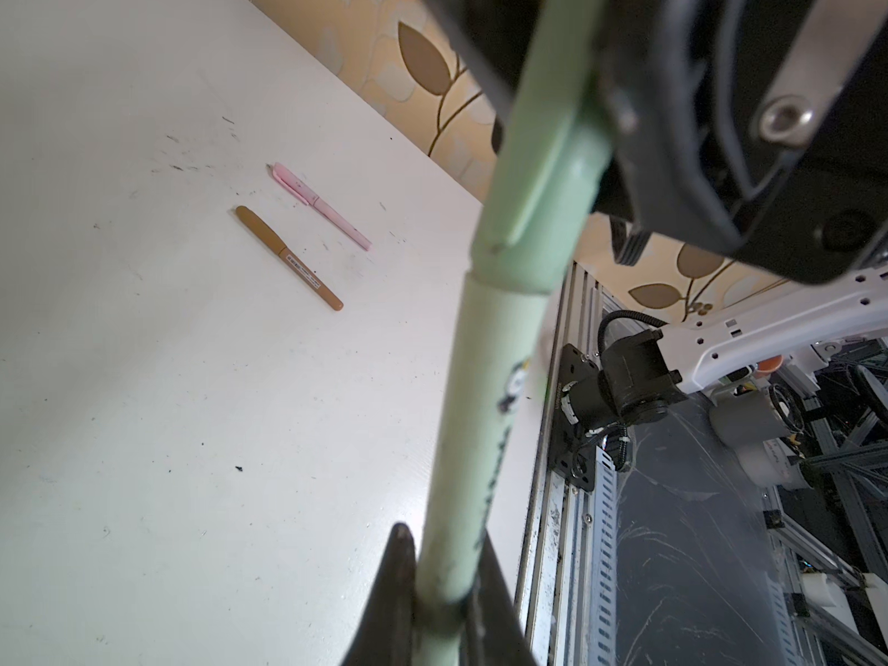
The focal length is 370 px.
How far up or down in the gripper frame must the TCP shift to be aligned with the pink pen @ <279, 172>?
Answer: up 5.0cm
Are my fingertips within 85cm of the tan-brown pen @ <249, 218>? Answer yes or no.
Answer: yes
Is the pink pen @ <279, 172> leftward or rightward of the gripper?
Answer: left
